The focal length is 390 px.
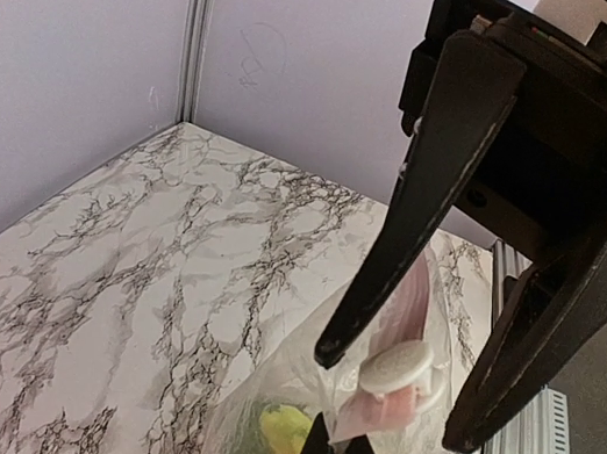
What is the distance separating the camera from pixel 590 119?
71mm

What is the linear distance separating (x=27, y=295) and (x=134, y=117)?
417 millimetres

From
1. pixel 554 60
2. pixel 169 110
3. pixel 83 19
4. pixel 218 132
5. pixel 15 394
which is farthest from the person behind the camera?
pixel 218 132

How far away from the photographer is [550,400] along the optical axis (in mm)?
441

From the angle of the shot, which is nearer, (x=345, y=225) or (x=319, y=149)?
(x=345, y=225)

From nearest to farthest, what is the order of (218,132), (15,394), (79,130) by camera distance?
(15,394) → (79,130) → (218,132)

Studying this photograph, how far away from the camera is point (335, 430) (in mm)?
81

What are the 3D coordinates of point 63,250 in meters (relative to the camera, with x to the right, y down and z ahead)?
(-0.335, 0.032, 0.478)

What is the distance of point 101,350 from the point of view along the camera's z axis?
15.21 inches

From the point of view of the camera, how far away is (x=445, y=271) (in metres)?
0.621

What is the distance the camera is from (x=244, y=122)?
81.4 cm

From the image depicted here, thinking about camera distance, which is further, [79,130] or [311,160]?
[311,160]

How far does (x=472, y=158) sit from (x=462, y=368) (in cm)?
47.6

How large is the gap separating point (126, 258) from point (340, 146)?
45.3cm

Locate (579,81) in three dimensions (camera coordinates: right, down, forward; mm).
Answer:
(64, -34, 71)

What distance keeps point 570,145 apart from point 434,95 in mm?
38

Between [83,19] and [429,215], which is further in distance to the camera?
[83,19]

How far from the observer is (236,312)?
47.3 centimetres

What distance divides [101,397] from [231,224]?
12.82 inches

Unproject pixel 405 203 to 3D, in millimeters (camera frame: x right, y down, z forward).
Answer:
(21, -5, 78)

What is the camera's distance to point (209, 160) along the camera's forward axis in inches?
28.44

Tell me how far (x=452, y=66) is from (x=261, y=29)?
2.343ft

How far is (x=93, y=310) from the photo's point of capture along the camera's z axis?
1.384 feet
